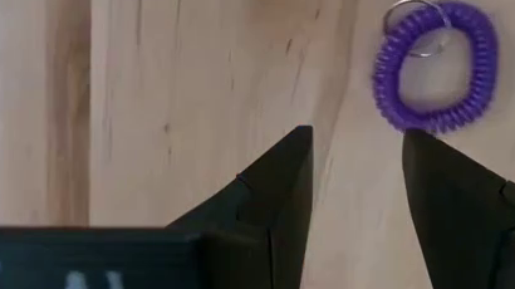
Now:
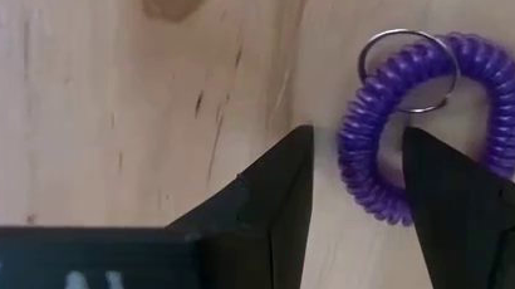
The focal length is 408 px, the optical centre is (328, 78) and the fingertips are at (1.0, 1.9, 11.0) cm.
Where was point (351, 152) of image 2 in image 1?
[380, 86]
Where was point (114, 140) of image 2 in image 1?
[231, 73]
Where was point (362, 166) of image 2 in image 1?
[387, 94]
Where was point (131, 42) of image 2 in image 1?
[247, 5]
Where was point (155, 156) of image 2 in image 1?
[257, 84]
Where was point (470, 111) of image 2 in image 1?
[459, 58]
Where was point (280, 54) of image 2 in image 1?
[345, 10]
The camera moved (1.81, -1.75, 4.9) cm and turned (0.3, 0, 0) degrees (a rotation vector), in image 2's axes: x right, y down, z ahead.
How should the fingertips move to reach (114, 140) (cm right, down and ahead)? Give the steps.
Same point in image 1: (231, 73)
Lens distortion: small
Corrected for the turn = (231, 73) rotated by (-0.3, 0, 0) degrees = (231, 75)
Parallax in x = 231 - 114 = 117 px
Pixels from centre = 231 - 328 = -97 px
Depth = (focal length × move right - pixels from centre × move ahead) / parallax = (408 × 1.81 - (-97) × 4.9) / 117 = (738.48 - (-475.3)) / 117 = 1213.78 / 117 = 10.4 cm
Right of the camera = (x - centre x) × depth / focal length = (114 - 328) × 10.4 / 408 = -5.5 cm
Down from the camera = (y - centre y) × depth / focal length = (140 - 78) × 10.4 / 408 = 1.6 cm
Offset = (right, down, depth) - fingertips = (-5.5, 1.6, 10.4) - (1.0, 1.9, 11.0) = (-6.5, -0.3, -0.6) cm
Between the fingers? no
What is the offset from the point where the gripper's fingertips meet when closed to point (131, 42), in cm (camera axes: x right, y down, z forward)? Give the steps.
Same point in image 1: (247, 5)
Lens distortion: small
Corrected for the turn = (247, 5) rotated by (-0.3, 0, 0) degrees = (247, 7)
Parallax in x = 247 - 131 = 116 px
Pixels from centre = 247 - 328 = -81 px
Depth = (focal length × move right - pixels from centre × move ahead) / parallax = (408 × 1.81 - (-81) × 4.9) / 116 = (738.48 - (-396.9)) / 116 = 1135.38 / 116 = 9.8 cm
Right of the camera = (x - centre x) × depth / focal length = (131 - 328) × 9.8 / 408 = -4.7 cm
Down from the camera = (y - centre y) × depth / focal length = (42 - 78) × 9.8 / 408 = -0.9 cm
Offset = (right, down, depth) - fingertips = (-4.7, -0.9, 9.8) - (1.0, 1.9, 11.0) = (-5.7, -2.8, -1.2) cm
Between the fingers? no
